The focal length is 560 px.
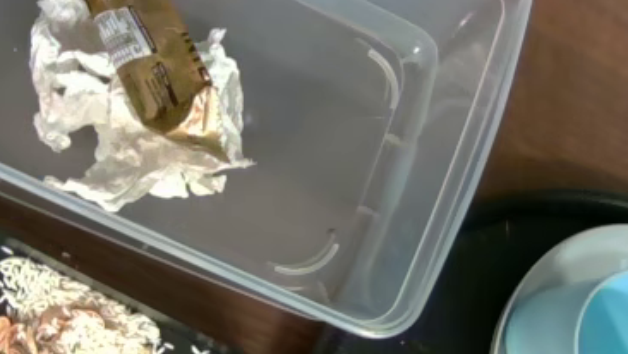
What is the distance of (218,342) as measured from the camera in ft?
0.967

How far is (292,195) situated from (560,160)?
18.1 centimetres

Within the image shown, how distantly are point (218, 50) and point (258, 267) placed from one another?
12.1cm

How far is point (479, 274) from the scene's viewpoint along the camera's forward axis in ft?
1.097

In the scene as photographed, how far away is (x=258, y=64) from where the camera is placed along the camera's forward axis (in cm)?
33.5

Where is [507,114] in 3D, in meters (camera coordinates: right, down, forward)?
(0.125, -0.041, 0.367)

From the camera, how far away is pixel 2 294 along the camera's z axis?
27.7cm

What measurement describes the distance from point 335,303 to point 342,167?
0.260 feet

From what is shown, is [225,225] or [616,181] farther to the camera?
[616,181]

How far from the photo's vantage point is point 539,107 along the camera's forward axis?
0.373 meters

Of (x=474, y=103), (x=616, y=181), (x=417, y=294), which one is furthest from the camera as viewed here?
(x=616, y=181)

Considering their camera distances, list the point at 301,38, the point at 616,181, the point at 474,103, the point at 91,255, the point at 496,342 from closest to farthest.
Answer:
1. the point at 474,103
2. the point at 91,255
3. the point at 496,342
4. the point at 301,38
5. the point at 616,181

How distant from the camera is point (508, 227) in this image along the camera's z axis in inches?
13.53

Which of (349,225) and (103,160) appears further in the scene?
(349,225)

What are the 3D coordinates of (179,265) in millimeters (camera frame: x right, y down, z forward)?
(-74, 48, 302)

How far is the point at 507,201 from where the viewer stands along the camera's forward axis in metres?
0.338

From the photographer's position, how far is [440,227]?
228 mm

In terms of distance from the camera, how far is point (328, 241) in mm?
318

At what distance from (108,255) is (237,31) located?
150 mm

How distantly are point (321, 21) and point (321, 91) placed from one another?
0.046 metres

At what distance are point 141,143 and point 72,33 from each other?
0.244 ft

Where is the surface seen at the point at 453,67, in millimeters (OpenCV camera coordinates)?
(78, -61, 317)
